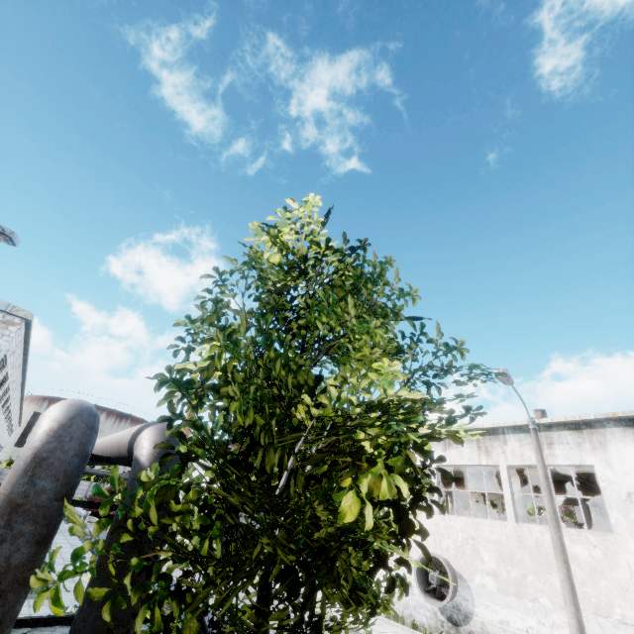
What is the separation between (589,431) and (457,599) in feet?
34.8

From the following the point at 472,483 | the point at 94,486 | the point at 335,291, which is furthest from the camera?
the point at 472,483

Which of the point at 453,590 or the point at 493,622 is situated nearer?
the point at 493,622

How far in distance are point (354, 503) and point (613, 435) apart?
18296 millimetres

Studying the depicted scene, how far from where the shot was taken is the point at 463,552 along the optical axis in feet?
54.5

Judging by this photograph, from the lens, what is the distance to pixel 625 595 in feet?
39.5

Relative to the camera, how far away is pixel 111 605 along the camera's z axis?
166 cm

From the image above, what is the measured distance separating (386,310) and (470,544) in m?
18.4

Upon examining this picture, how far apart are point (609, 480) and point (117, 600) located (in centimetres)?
1904

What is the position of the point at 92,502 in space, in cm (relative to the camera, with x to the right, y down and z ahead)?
(-264, 218, 373)

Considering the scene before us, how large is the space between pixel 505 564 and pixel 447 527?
3094mm

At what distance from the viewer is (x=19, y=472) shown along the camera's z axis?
2.86m

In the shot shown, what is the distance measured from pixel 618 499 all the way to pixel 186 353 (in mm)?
18442

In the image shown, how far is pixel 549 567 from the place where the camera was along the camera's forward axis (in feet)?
45.8

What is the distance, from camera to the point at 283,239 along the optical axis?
5.08 metres

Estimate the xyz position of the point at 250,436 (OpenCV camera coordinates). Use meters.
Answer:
(-0.57, 1.02, 2.71)

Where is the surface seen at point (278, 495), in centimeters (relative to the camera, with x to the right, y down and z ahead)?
(-28, 133, 236)

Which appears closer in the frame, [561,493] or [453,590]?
[453,590]

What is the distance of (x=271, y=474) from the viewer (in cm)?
190

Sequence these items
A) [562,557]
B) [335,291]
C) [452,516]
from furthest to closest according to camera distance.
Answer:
[452,516]
[562,557]
[335,291]

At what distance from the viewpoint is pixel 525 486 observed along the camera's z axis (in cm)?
3072

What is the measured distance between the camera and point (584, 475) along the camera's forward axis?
21.9 meters

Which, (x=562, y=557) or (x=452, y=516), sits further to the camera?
(x=452, y=516)
